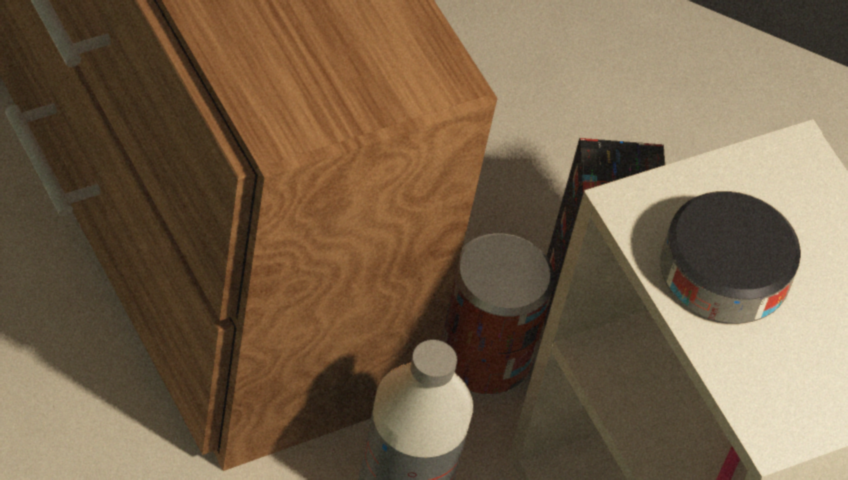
Can you estimate how far pixel x=257, y=353 is from pixel x=369, y=445?
1. 0.11 m 2. 0.18 m
=> 1. 0.11 m
What depth does the camera see the bottle located at x=419, y=419 at?
1. 0.46 m 2. 0.95 m 3. 1.96 m 4. 0.22 m
=> 3. 1.96 m
the camera and the can located at x=497, y=311 more than 5 m apart?
1. Yes 2. No
=> 2. No
What's the straight distance from the can located at x=497, y=311 over to the bottle located at x=419, y=419?
1. 0.14 m 2. 0.09 m 3. 0.06 m
=> 1. 0.14 m
Are the camera and pixel x=55, y=112 separated by more than 4 m?
1. Yes 2. No
=> 2. No
Quick one: depth of pixel x=494, y=268?
1. 2.08 m 2. 0.63 m 3. 3.76 m 4. 1.15 m
=> 1. 2.08 m
What depth would a depth sensor at the camera report for pixel x=235, y=38?
1. 4.84 m 2. 1.87 m 3. 7.79 m 4. 3.01 m
=> 2. 1.87 m
